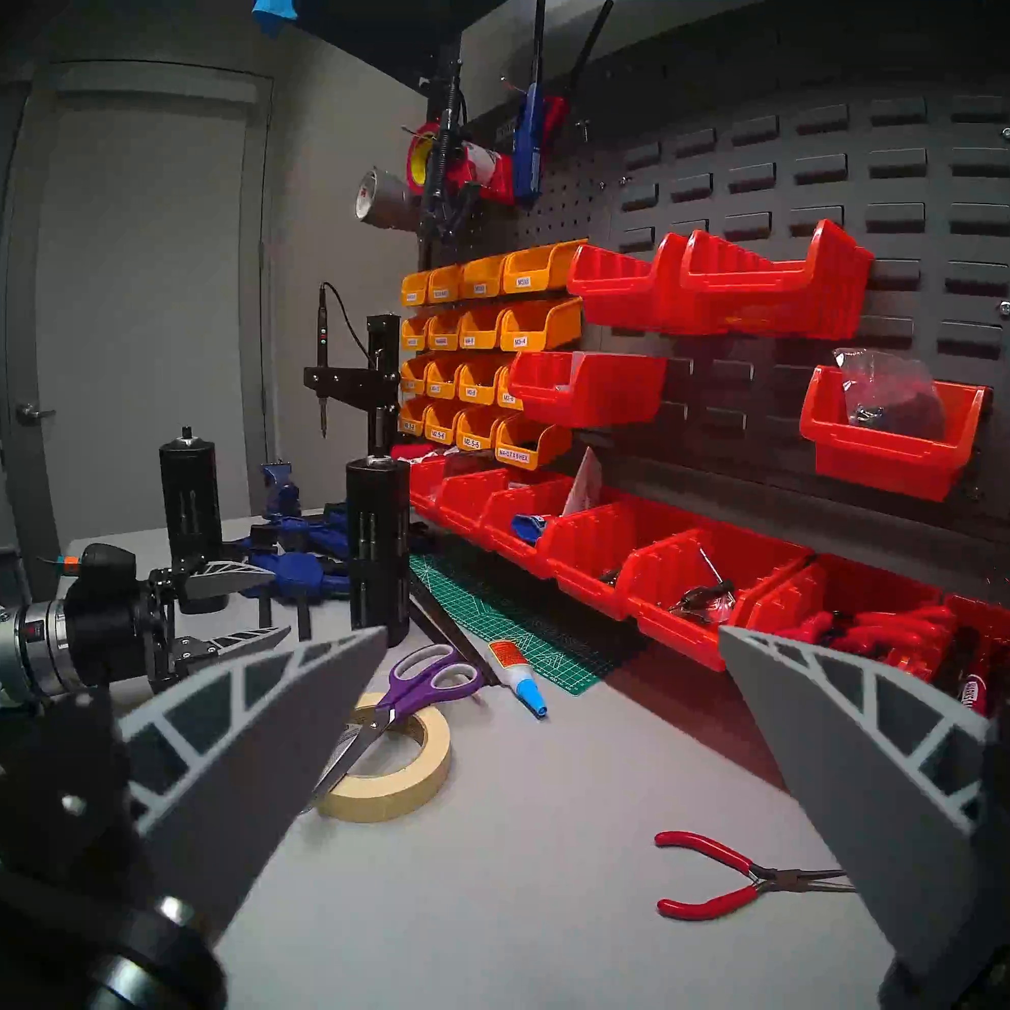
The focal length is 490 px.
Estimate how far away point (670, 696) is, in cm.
47.6
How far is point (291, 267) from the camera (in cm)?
186.5
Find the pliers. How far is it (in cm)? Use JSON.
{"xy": [767, 878], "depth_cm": 28.1}
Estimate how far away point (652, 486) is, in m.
0.611
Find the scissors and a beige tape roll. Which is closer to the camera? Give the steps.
Scissors: pixel (432, 675), depth ≈ 42.4 cm
Beige tape roll: pixel (365, 797), depth ≈ 30.5 cm
Comparison: 30.5 < 42.4
Closer: beige tape roll
